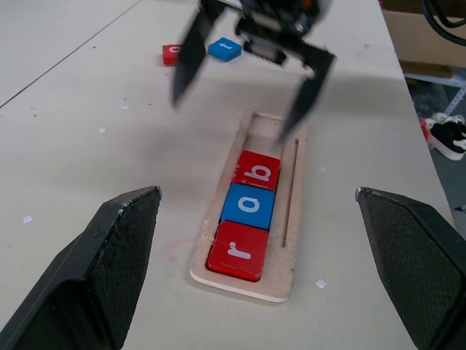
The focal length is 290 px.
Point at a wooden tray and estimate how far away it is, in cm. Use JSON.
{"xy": [258, 131], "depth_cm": 24.9}
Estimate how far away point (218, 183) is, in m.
0.208
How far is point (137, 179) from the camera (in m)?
0.208
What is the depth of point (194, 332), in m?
0.145
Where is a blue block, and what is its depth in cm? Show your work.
Location: (248, 205)
Endpoints: (225, 201), (272, 210)
Span in the image = √((272 − 225)² + (210 − 201)²) = 48 px
Real span ≈ 3.1 cm
Depth = focal length × real span / span in the image = 290 × 3.1 / 48 = 18.7 cm
